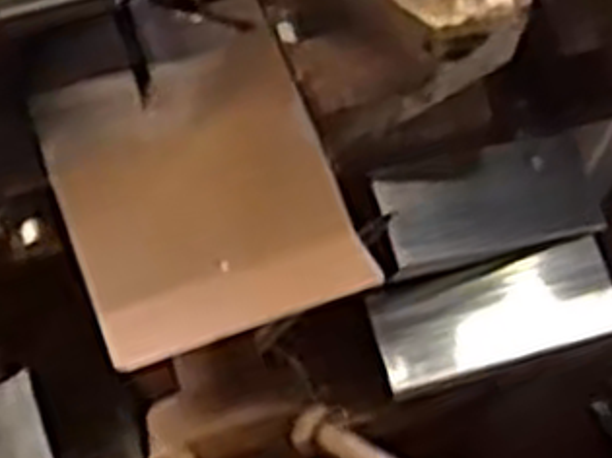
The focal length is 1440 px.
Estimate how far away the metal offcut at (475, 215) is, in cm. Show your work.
Endpoints: (387, 233), (597, 177)
Physical size ~ 9.9 cm
Size in the image = sqrt((597 - 387)**2 + (233 - 177)**2) = 217 px
Depth = focal length * physical size / size in the image = 1440 * 9.9 / 217 = 65.7 cm
